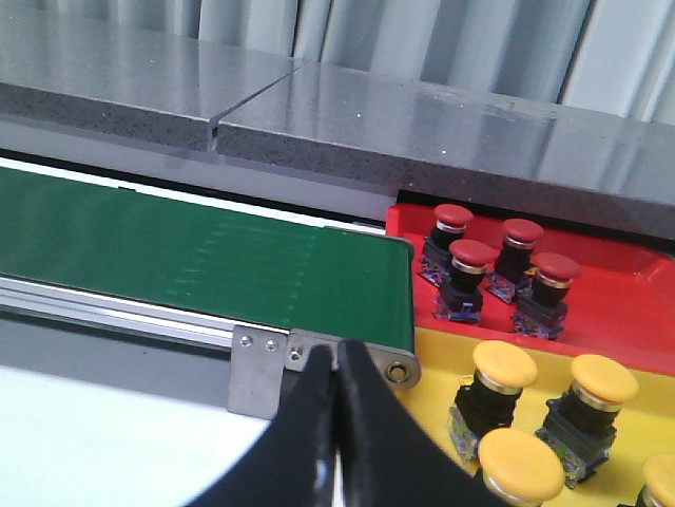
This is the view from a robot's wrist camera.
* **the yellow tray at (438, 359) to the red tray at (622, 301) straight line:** 0.263 m.
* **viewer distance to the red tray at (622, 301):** 0.542 m.
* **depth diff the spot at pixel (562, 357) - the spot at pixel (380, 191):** -0.211 m.
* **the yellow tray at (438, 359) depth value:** 0.399 m.
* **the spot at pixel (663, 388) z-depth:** 0.385 m.
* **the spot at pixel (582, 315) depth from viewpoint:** 0.505 m.
